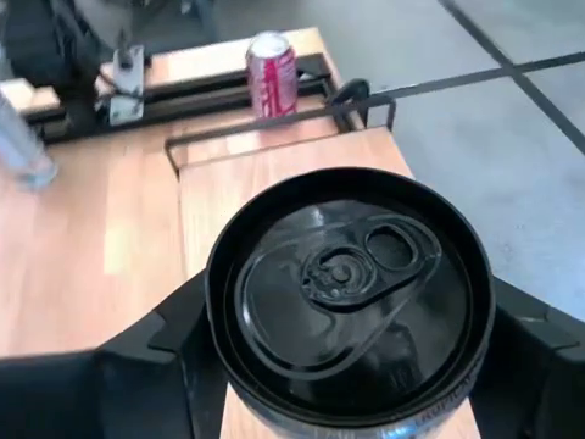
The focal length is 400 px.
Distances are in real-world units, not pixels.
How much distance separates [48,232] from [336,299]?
21.50 inches

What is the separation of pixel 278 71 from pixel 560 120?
1.597 m

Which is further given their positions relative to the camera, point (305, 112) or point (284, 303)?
point (305, 112)

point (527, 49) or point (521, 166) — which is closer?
point (521, 166)

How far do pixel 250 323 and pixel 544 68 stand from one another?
2.207 metres

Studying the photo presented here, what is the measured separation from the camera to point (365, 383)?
69mm

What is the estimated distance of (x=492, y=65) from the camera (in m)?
1.829

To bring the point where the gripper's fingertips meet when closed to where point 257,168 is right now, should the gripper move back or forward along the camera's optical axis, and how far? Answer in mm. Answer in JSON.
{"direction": "forward", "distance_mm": 243}

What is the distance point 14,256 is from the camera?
0.496 meters

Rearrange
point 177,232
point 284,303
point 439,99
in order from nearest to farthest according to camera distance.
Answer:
point 284,303, point 177,232, point 439,99

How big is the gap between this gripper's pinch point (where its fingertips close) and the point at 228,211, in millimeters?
228

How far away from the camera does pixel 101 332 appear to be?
16.88 inches

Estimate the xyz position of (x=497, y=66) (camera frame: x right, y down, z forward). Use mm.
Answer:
(958, -713, 1827)

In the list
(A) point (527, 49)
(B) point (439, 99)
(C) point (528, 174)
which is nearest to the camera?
(C) point (528, 174)

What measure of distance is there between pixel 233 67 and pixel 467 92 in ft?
4.595

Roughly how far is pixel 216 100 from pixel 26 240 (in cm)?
33.0

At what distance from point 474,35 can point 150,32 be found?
1.583 m

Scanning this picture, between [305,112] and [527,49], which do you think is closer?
[305,112]

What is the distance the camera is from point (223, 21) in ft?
7.242

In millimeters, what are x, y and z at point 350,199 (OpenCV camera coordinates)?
(14, -5, 93)

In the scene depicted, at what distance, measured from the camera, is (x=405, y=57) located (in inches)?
75.24

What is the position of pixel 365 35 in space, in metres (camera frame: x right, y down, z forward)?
(0.377, -0.952, 2.049)

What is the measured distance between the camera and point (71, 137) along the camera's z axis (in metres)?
0.607

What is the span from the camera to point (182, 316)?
7.4 cm

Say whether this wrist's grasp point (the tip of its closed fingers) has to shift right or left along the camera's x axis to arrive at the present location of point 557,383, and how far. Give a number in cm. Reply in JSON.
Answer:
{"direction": "right", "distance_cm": 3.2}

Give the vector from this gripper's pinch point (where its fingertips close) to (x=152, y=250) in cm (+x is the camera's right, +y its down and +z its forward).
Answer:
(-18.2, 1.9, 37.7)

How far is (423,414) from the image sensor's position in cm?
6.5
